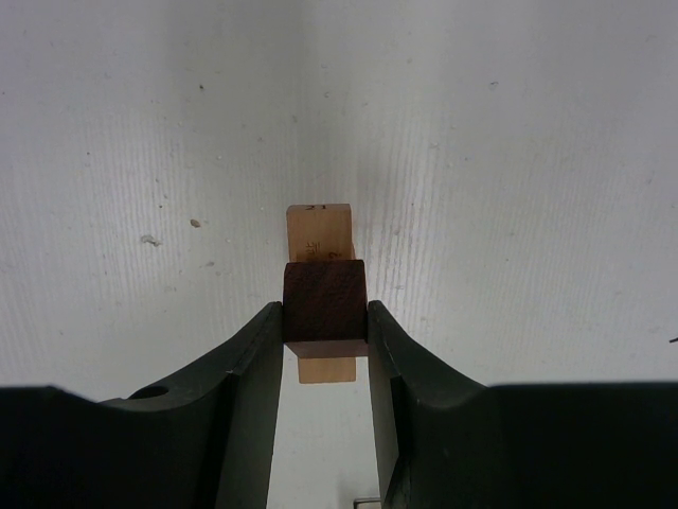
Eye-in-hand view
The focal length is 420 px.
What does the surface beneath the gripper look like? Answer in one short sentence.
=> It is a pale, whitish surface with scattered specks and marks.
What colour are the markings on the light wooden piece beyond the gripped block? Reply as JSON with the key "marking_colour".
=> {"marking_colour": "black"}
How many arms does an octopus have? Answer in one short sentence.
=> An octopus has eight arms.
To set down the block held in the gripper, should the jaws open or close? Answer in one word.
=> Open
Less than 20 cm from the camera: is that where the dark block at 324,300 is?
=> Yep
